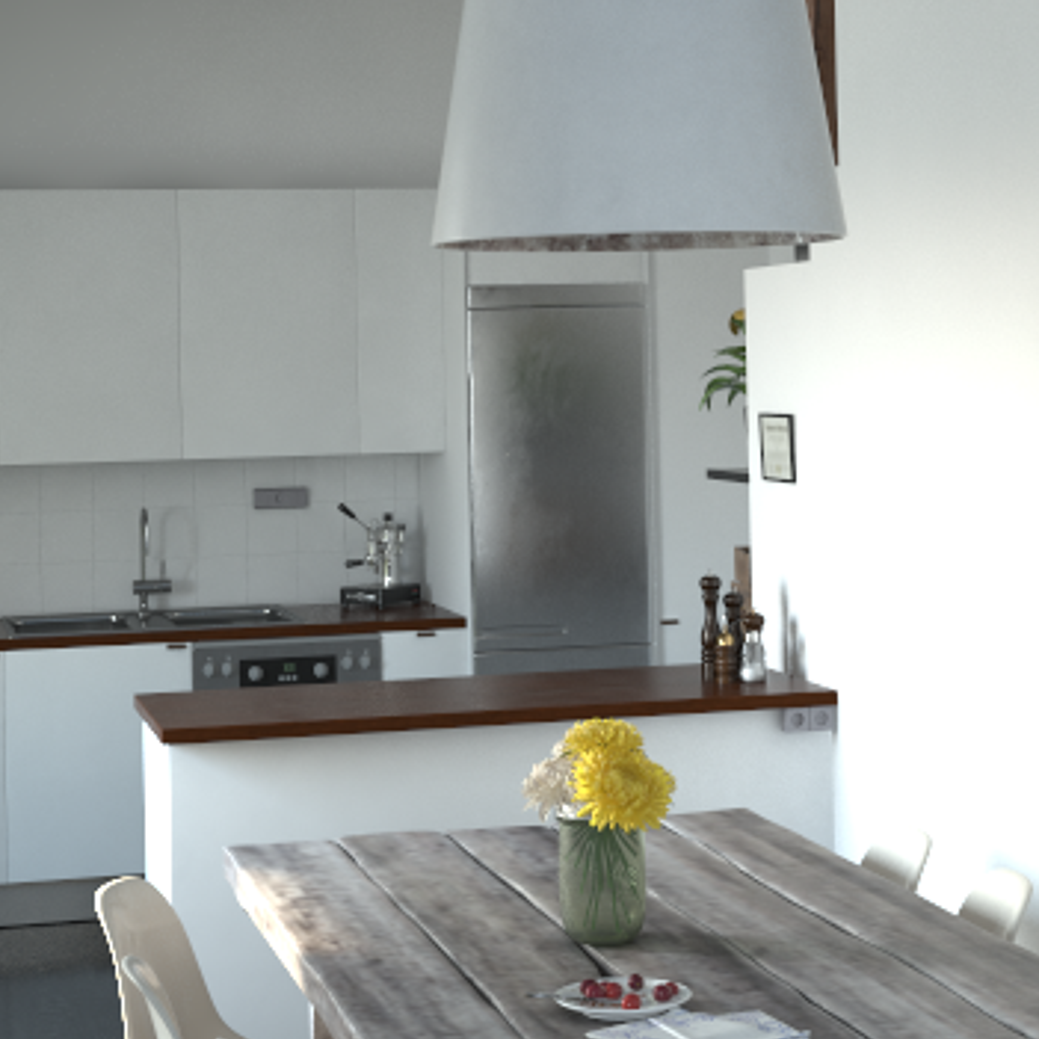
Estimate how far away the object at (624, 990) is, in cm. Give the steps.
Edges: (562, 1000), (685, 998)
Real size: about 18.5 cm
Size in pixels = sqrt((685 - 562)^2 + (1000 - 998)^2) = 123 px
Focal length: about 2630 px
Depth = focal length * real size / size in pixels = 2630 * 18.5 / 123 = 395.6 cm
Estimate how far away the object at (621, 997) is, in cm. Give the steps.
Edges: (555, 1003), (687, 987)
Real size: about 19.8 cm
Size in pixels = sqrt((687 - 555)^2 + (1003 - 987)^2) = 133 px
Depth = focal length * real size / size in pixels = 2630 * 19.8 / 133 = 391.5 cm
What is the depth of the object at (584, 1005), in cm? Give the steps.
Edges: (547, 1000), (646, 1003)
Real size: about 14.7 cm
Size in pixels = sqrt((646 - 547)^2 + (1003 - 1000)^2) = 99 px
Depth = focal length * real size / size in pixels = 2630 * 14.7 / 99 = 390.5 cm
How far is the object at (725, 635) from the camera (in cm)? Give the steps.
Edges: (715, 575), (718, 684)
Real size: about 28.6 cm
Size in pixels = sqrt((718 - 715)^2 + (684 - 575)^2) = 109 px
Depth = focal length * real size / size in pixels = 2630 * 28.6 / 109 = 690.1 cm
